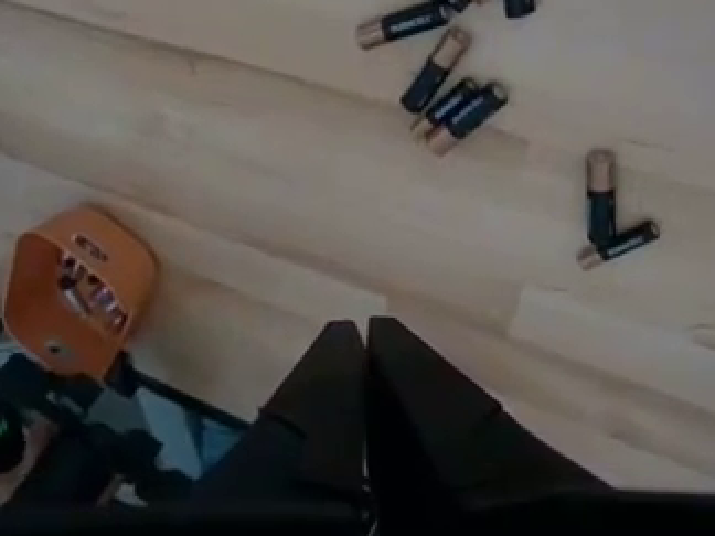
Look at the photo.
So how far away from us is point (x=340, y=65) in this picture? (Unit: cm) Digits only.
40.2
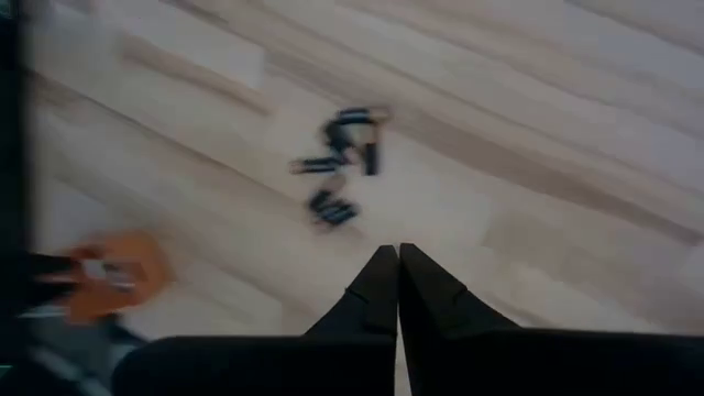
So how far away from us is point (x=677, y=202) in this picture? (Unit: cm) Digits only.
28.6
